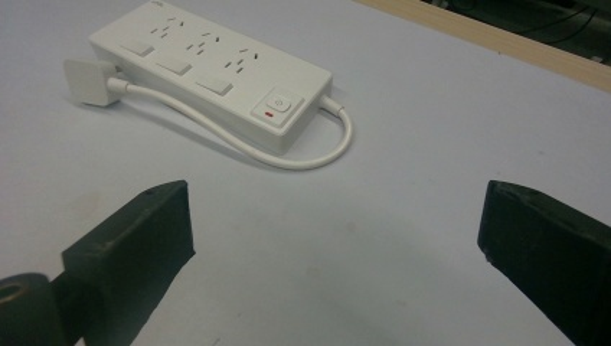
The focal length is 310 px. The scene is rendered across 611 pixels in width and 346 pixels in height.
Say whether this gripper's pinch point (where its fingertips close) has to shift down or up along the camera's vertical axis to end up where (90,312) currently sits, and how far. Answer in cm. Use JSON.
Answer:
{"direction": "down", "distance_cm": 2.0}

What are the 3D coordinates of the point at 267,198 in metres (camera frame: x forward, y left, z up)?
(0.232, 0.028, -0.019)

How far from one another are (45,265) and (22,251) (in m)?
0.021

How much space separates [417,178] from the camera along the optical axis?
24.8 centimetres

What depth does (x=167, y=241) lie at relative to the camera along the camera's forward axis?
79mm

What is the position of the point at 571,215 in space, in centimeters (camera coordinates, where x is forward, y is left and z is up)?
(7.1, -6.1, -1.0)

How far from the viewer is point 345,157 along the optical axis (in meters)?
0.255

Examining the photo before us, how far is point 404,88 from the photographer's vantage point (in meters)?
0.304

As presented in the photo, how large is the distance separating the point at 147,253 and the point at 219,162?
7.10 inches

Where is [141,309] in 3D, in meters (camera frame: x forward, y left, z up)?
(0.070, 0.037, -0.031)

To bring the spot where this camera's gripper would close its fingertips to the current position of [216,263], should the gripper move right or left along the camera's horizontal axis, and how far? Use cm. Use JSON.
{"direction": "left", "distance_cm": 6.6}

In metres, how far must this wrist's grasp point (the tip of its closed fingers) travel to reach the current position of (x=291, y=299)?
0.111

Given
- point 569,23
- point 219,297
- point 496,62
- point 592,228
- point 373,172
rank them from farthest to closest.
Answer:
point 569,23, point 496,62, point 373,172, point 219,297, point 592,228

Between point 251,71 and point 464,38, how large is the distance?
10.93 inches

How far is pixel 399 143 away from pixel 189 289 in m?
0.195

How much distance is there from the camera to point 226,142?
0.803 ft

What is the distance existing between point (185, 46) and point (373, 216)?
0.224 metres

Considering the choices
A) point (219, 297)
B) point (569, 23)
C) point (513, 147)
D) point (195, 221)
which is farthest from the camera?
point (569, 23)

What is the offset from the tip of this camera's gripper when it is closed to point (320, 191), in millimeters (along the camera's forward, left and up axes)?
(125, -3, -7)

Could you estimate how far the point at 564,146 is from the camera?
274mm

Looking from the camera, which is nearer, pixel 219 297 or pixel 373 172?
pixel 219 297

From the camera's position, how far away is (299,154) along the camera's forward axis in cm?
25.4

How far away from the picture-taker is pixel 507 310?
0.646ft

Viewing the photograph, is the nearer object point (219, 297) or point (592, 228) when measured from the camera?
point (592, 228)

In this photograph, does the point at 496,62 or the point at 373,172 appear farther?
the point at 496,62

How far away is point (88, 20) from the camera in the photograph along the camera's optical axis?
0.339 meters

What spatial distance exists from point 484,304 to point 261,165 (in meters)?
0.181
